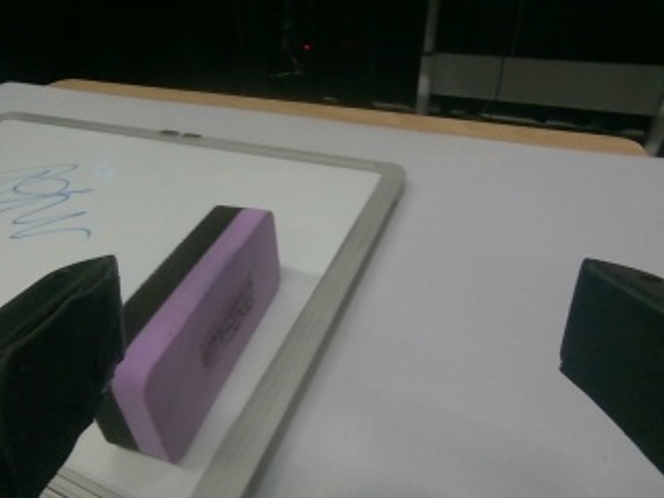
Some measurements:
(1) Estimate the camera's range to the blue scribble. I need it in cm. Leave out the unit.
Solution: 34.8
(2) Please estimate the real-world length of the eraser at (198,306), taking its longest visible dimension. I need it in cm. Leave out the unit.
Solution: 11.1
